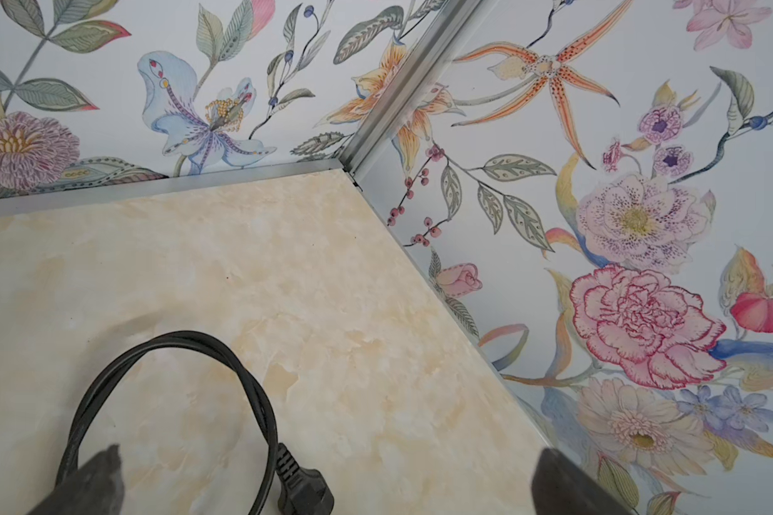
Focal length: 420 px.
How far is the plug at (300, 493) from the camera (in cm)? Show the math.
Real span ≈ 3.6 cm
Edges: (279, 495), (331, 492)
Span in the image = √((331 − 279)² + (495 − 492)²) = 52 px
Distance from the camera = focal length × real span ÷ span in the image = 420 × 3.6 ÷ 52 = 29.1 cm
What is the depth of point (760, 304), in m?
0.435
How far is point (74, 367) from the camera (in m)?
0.293
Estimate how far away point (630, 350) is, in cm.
51.6
